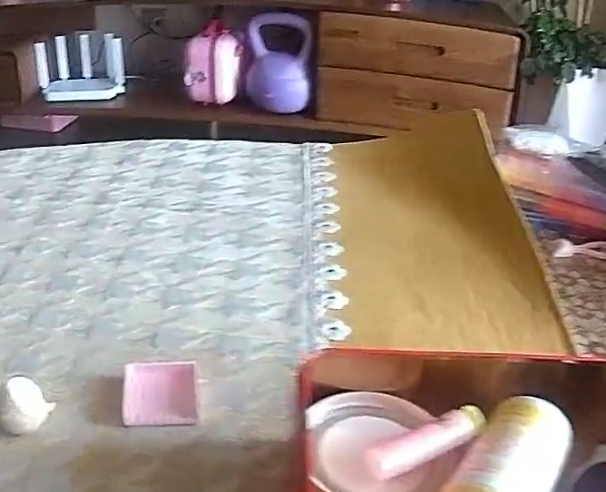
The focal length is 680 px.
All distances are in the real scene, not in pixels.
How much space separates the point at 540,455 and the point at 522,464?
1.4cm

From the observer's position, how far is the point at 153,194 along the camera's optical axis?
594 mm

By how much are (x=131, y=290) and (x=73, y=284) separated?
4.4 cm

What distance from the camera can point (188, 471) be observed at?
0.321 metres

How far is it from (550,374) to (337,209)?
0.291m

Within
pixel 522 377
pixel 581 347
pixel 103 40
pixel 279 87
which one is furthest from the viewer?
pixel 103 40

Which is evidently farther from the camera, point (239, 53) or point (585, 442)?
point (239, 53)

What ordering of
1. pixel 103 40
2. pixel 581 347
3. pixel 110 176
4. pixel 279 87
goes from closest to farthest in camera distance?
pixel 581 347 < pixel 110 176 < pixel 279 87 < pixel 103 40

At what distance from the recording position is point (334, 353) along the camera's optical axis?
1.032 feet

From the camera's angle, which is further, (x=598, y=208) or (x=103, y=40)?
(x=103, y=40)

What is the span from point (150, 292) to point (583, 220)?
14.99 inches

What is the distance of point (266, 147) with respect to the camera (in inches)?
27.68

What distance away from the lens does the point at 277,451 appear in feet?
1.112

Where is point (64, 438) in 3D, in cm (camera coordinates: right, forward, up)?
(-12.6, 33.4, -10.1)

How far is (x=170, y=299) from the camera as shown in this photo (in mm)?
452

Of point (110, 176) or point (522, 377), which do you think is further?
point (110, 176)

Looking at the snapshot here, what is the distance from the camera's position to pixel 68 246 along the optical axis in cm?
50.7

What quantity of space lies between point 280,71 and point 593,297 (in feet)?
4.323

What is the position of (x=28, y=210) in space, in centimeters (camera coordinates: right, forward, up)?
(-23.8, 56.1, 3.6)

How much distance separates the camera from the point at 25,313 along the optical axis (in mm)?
427

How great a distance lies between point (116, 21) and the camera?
6.279 feet

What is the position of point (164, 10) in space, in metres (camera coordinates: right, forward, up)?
(-0.397, 1.965, 0.734)

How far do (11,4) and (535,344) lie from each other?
178.7 centimetres
